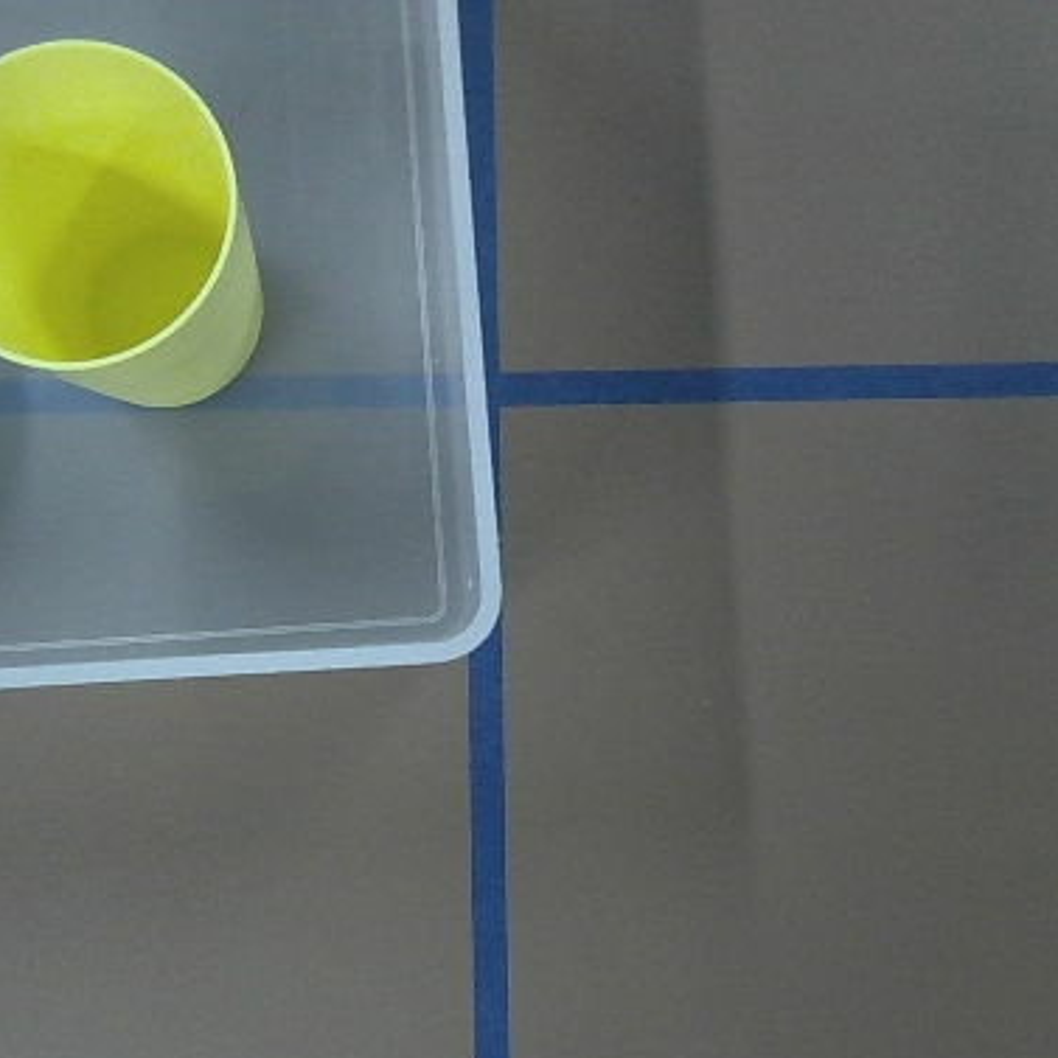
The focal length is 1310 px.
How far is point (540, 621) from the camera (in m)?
0.378
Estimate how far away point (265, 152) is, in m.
0.383
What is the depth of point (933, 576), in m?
0.377
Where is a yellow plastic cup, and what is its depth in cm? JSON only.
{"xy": [79, 237], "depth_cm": 36.4}
